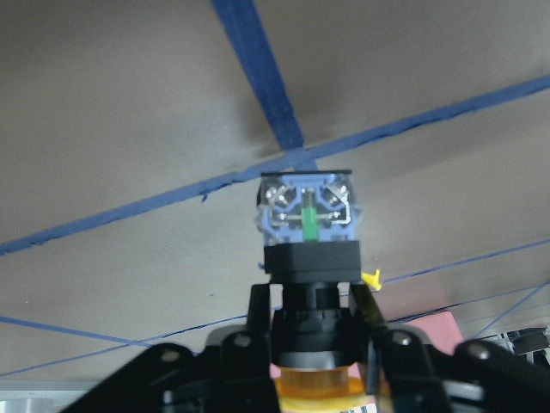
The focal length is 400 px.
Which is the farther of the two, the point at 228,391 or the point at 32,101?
the point at 32,101

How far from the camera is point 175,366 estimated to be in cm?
10.1

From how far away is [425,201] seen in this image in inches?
9.21

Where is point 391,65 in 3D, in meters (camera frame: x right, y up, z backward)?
(0.036, 0.046, -0.132)

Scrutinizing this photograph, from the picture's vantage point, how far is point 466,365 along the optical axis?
0.329 ft

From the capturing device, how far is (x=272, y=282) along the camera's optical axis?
14.6 centimetres

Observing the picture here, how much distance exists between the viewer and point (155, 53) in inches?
4.43

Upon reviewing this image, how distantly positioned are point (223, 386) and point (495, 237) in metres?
0.29

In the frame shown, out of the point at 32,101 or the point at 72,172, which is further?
the point at 72,172

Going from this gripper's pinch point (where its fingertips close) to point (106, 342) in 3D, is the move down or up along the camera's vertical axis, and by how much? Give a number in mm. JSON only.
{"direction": "down", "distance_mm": 97}

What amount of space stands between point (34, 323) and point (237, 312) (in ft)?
0.55

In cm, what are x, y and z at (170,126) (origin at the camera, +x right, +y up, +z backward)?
(-3.9, 2.7, -14.0)

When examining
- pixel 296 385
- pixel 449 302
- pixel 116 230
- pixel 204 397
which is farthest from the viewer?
pixel 449 302

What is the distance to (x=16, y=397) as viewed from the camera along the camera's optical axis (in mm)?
521

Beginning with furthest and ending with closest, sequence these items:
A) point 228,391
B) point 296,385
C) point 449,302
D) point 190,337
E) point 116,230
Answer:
point 449,302, point 190,337, point 116,230, point 296,385, point 228,391

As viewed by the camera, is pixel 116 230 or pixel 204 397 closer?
pixel 204 397

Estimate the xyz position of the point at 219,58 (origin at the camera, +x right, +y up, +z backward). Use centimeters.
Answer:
(-1.8, 4.3, -11.8)

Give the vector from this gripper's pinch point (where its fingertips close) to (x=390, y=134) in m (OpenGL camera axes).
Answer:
(0.034, 0.068, -0.009)

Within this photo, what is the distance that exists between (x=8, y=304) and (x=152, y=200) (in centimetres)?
16.1

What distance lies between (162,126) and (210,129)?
16 mm

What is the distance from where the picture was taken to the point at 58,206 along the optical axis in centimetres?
17.1

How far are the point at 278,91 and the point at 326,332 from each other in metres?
0.08

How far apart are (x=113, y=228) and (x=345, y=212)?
0.12 m

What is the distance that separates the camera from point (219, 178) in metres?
0.17

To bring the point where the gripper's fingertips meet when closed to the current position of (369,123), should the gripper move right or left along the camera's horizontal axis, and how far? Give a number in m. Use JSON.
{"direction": "right", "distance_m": 0.023}

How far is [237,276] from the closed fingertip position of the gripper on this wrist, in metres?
0.14

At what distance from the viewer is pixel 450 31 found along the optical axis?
12.4 centimetres
